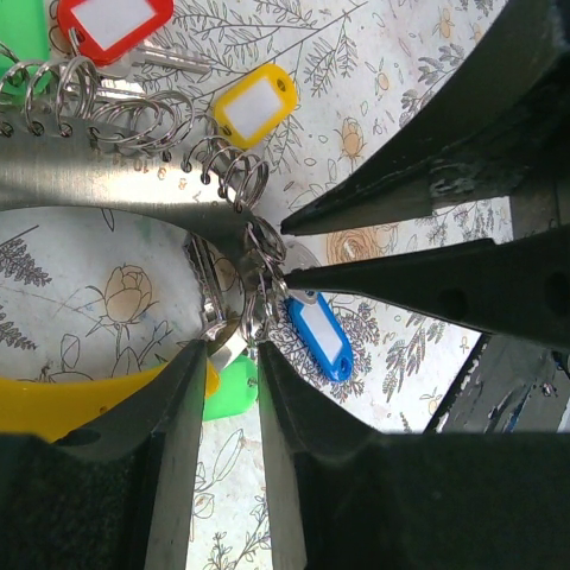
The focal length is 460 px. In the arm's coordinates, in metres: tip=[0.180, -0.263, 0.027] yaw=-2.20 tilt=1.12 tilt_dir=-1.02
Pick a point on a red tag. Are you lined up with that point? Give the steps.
Red tag: at (112, 26)
Spot straight below the gripper: (228, 349)
Gap right in the picture: about -0.038 m
Gap up in the picture: about 0.102 m
Picture right, in the arm's axes = (cos(yaw), sin(yaw)) = (cos(-2.20), sin(-2.20)) = (-0.589, -0.808)
Picture up, in the arm's axes = (-sin(yaw), cos(yaw)) = (0.808, -0.589)
Move = gap right * picture right + gap up * picture up = -0.038 * (-0.589, -0.808) + 0.102 * (0.808, -0.589) = (0.105, -0.029) m
Target = tip + move = (0.180, -0.263) + (0.105, -0.029) = (0.285, -0.292) m
Length of the move = sqrt(0.105^2 + (-0.029)^2) = 0.109 m
Lined up (within 0.02 m)? 0.109 >= 0.02, so no
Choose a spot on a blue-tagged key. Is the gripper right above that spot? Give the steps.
Blue-tagged key: at (321, 331)
Spot straight below the gripper: (228, 349)
Gap right in the picture: about 0.059 m
Gap up in the picture: about 0.007 m
Picture right, in the arm's axes = (cos(yaw), sin(yaw)) = (cos(-2.20), sin(-2.20)) = (-0.589, -0.808)
Picture up, in the arm's axes = (-sin(yaw), cos(yaw)) = (0.808, -0.589)
Move = gap right * picture right + gap up * picture up = 0.059 * (-0.589, -0.808) + 0.007 * (0.808, -0.589) = (-0.029, -0.052) m
Target = tip + move = (0.180, -0.263) + (-0.029, -0.052) = (0.151, -0.315) m
Length of the move = sqrt((-0.029)^2 + (-0.052)^2) = 0.060 m
Lined up (within 0.02 m)? 0.060 >= 0.02, so no
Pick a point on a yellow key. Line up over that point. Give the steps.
Yellow key: at (263, 100)
Spot straight below the gripper: (228, 349)
Gap right in the picture: about 0.024 m
Gap up in the picture: about 0.098 m
Picture right, in the arm's axes = (cos(yaw), sin(yaw)) = (cos(-2.20), sin(-2.20)) = (-0.589, -0.808)
Picture up, in the arm's axes = (-sin(yaw), cos(yaw)) = (0.808, -0.589)
Move = gap right * picture right + gap up * picture up = 0.024 * (-0.589, -0.808) + 0.098 * (0.808, -0.589) = (0.065, -0.077) m
Target = tip + move = (0.180, -0.263) + (0.065, -0.077) = (0.245, -0.340) m
Length of the move = sqrt(0.065^2 + (-0.077)^2) = 0.101 m
Lined up before the move (within 0.02 m)? 0.101 >= 0.02, so no
